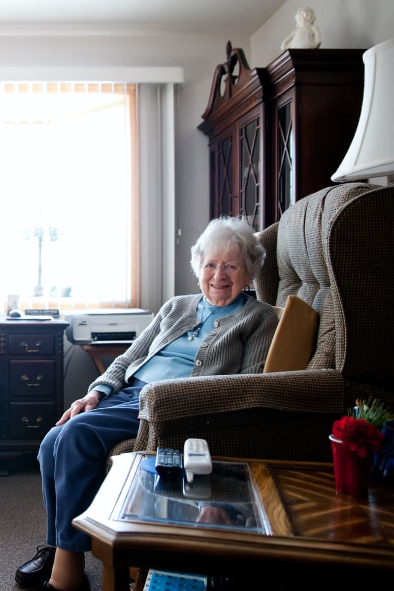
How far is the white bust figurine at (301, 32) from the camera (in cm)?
253.9
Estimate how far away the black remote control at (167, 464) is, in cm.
112.3
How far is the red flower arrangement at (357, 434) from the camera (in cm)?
106.9
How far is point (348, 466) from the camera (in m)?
1.09
